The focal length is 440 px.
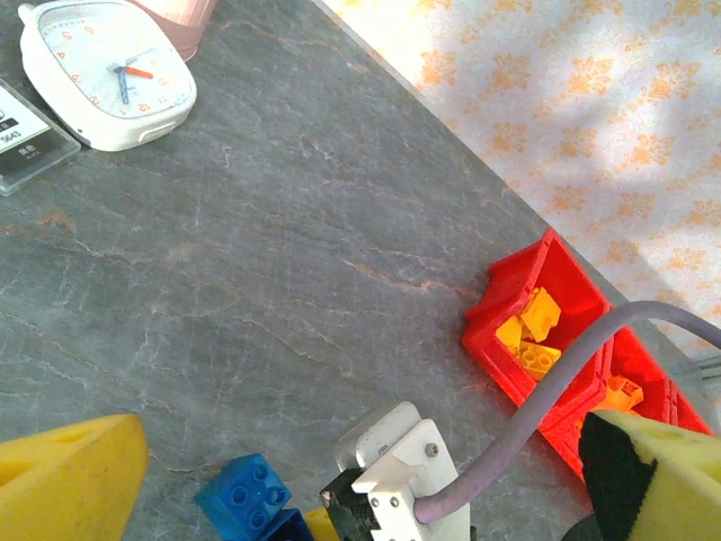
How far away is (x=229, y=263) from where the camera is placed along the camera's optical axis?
33.0 cm

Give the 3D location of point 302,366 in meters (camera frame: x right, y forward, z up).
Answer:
(-0.039, 0.332, -0.071)

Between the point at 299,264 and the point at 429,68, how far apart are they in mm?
382

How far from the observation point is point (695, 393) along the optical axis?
0.77 metres

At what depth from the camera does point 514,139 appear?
2.090ft

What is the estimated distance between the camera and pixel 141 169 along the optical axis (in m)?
0.32

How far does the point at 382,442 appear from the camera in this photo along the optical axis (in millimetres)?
170

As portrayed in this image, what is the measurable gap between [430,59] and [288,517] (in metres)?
0.56

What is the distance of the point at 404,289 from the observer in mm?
432

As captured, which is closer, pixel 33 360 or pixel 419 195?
pixel 33 360

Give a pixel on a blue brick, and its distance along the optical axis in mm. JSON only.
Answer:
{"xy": [247, 496], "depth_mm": 233}

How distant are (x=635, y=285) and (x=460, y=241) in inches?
17.54

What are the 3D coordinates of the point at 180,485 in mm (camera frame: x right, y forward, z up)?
(-100, 253, -123)

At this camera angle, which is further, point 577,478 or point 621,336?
point 621,336

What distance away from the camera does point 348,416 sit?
0.34 metres

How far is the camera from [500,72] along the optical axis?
576mm

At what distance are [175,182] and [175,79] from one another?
0.07 meters

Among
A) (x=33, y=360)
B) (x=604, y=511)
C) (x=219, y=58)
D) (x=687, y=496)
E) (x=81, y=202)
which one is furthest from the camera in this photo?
(x=219, y=58)
